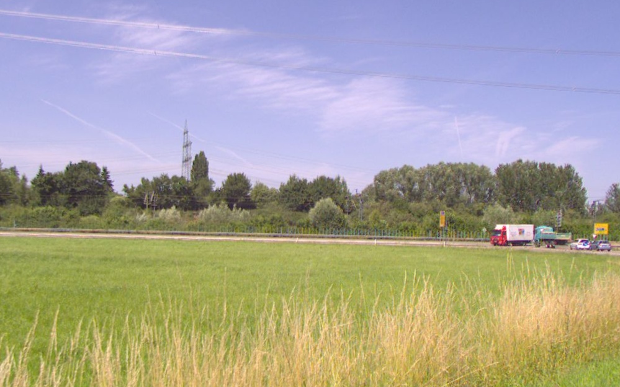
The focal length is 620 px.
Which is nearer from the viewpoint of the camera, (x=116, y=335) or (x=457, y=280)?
(x=116, y=335)

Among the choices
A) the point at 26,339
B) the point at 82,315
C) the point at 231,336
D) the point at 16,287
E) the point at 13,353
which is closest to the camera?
the point at 13,353

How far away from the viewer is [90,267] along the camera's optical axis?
3136 cm

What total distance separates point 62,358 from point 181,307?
759 centimetres

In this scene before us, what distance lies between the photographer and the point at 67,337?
1375cm

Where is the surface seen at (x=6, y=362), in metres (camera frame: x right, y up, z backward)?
(-5.61, -3.00, -10.81)

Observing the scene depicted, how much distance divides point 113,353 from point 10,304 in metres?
8.67

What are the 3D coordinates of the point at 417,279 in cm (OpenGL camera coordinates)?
(552, -430, -3202)

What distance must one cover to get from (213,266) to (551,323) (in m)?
30.1

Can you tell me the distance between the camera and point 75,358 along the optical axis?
11.8m

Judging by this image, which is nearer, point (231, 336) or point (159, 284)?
point (231, 336)

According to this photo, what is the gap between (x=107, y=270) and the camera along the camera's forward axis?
31182mm

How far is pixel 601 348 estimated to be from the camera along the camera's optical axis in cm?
773

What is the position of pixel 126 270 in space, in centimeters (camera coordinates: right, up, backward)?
(-963, -386, -3150)

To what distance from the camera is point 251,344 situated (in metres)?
13.9

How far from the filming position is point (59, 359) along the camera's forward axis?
1147 centimetres

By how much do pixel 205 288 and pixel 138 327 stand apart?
28.0ft

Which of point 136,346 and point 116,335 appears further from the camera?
point 116,335

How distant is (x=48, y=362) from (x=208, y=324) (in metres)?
5.77

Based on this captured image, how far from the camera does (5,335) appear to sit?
1407cm

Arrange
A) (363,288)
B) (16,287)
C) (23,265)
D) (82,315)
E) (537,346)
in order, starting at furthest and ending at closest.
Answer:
(23,265), (363,288), (16,287), (82,315), (537,346)

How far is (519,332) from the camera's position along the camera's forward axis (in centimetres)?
643

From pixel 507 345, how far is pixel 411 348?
26.6 feet
